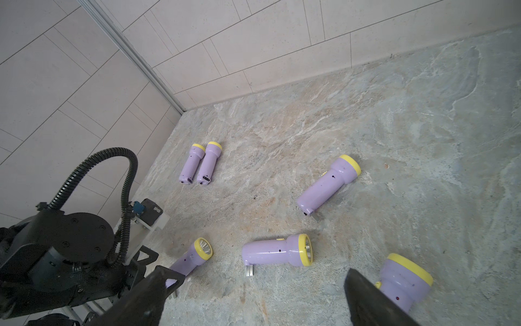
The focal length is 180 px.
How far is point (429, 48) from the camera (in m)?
0.44
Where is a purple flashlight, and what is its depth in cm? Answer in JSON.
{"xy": [406, 281], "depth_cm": 21.4}
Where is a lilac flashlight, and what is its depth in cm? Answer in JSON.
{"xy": [196, 155], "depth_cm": 57.8}
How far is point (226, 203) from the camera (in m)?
0.46
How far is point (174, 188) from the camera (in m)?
0.60
